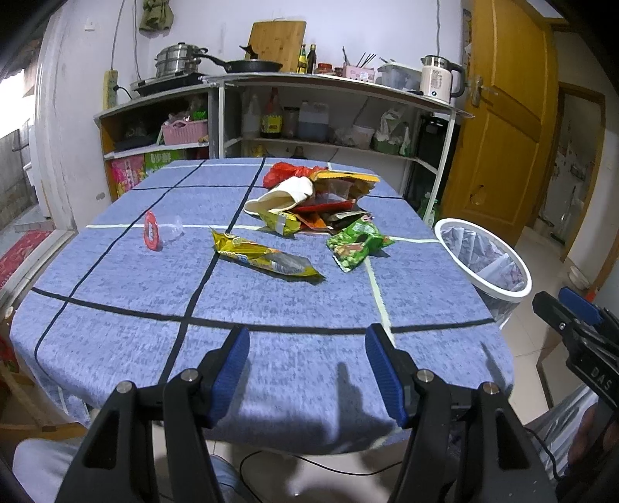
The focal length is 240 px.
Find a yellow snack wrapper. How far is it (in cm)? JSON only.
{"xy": [243, 250], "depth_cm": 23.0}
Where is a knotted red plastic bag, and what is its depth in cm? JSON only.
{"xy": [280, 171], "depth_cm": 39.4}
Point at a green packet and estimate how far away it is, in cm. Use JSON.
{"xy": [359, 240], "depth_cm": 25.8}
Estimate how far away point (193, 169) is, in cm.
49.5
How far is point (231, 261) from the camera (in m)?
0.240
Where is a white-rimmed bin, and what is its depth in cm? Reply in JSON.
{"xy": [491, 264], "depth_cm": 42.3}
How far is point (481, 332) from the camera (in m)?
0.186
